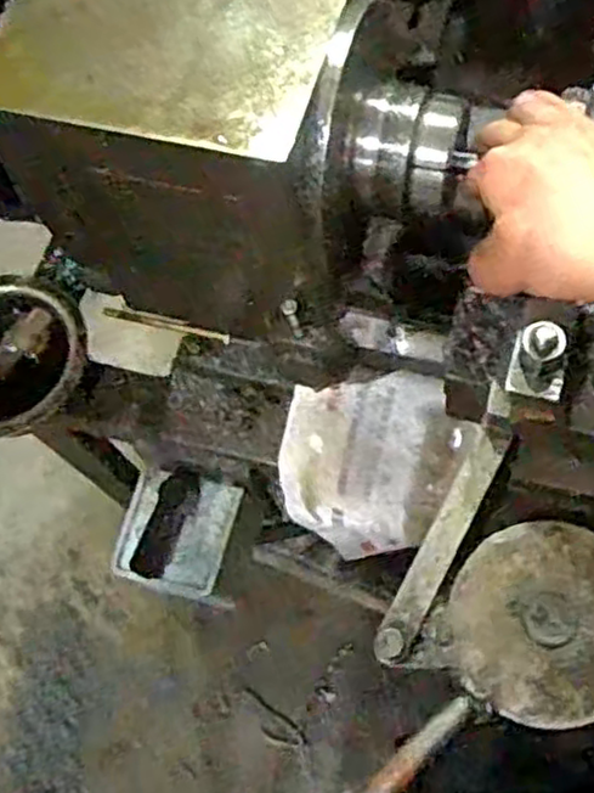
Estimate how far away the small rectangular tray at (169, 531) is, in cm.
68.8
